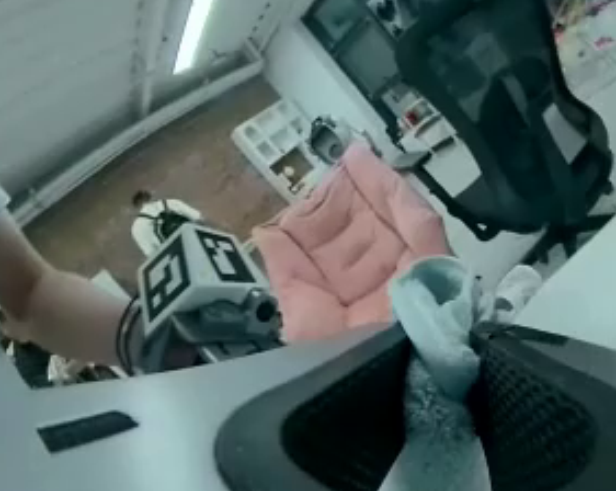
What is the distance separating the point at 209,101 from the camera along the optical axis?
4.436 meters

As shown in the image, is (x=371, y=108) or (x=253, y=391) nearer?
(x=253, y=391)

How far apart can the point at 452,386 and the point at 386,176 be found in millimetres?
1220

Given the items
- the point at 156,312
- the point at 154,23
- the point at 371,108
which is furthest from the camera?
the point at 371,108

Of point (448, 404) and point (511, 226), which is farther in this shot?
point (511, 226)

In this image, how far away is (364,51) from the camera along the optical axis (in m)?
3.816

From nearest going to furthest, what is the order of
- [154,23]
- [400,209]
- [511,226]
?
[511,226] → [400,209] → [154,23]

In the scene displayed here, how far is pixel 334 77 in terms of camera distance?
13.441ft

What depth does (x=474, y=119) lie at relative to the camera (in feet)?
2.177

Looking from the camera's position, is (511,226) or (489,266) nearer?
(511,226)

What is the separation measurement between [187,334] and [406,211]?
95.0cm

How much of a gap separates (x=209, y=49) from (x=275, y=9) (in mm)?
985

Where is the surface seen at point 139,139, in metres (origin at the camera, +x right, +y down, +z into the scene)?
(-2.038, -1.121, 3.916)

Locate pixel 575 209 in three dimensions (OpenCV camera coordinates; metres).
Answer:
(0.683, -0.064, 0.673)

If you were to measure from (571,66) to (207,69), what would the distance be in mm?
4386

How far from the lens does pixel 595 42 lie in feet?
5.018

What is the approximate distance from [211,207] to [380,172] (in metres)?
3.276

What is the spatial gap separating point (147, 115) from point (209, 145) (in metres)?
0.832

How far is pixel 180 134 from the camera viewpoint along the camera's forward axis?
423.7 cm

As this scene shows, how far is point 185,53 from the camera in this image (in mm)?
2986

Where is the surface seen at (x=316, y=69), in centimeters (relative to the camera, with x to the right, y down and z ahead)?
(-1.2, -230.3, 412.9)

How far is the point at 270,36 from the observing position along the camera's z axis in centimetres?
426.4

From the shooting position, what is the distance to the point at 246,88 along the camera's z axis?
4657 millimetres
